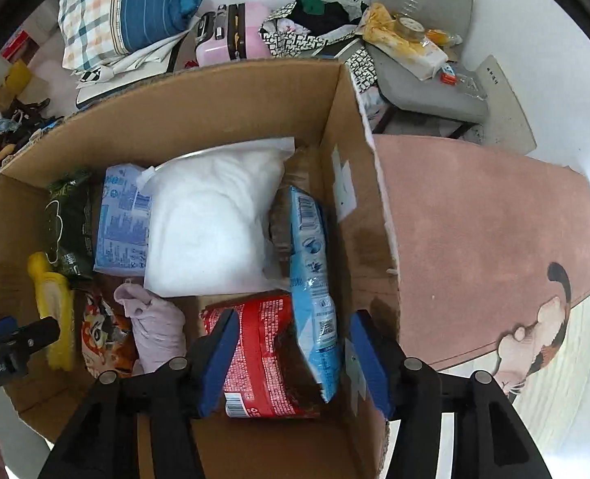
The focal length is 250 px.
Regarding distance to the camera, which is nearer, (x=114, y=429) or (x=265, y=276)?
(x=114, y=429)

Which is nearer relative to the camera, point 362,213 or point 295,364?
point 362,213

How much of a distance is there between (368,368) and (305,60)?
154mm

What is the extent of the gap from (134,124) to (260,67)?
0.323 feet

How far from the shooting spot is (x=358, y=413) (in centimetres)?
13.2

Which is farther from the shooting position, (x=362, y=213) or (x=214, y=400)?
(x=362, y=213)

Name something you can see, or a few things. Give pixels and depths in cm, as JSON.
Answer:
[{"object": "cardboard box", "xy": [231, 108], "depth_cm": 14.8}, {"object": "pink rug", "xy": [480, 238], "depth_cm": 21.8}, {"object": "light blue pack", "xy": [315, 283], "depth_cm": 15.7}, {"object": "red pack", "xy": [264, 361], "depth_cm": 15.4}, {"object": "pink cloth", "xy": [154, 328], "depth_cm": 15.4}, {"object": "white bag", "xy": [211, 222], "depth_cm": 14.6}]

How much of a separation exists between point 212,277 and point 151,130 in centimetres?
11.8

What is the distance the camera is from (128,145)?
0.529 ft

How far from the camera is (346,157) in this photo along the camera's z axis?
141 millimetres

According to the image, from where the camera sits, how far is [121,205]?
0.556 feet

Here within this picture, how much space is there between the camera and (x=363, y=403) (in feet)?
0.411

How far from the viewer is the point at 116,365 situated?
0.519ft

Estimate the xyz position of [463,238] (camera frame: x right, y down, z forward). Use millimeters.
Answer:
(173, -3, 217)

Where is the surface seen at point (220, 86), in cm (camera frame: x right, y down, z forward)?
(-4.4, -9.2, 12.6)

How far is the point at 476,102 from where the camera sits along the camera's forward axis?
56.1 centimetres

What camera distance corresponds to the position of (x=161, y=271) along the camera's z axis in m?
0.153

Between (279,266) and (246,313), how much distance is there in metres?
0.041
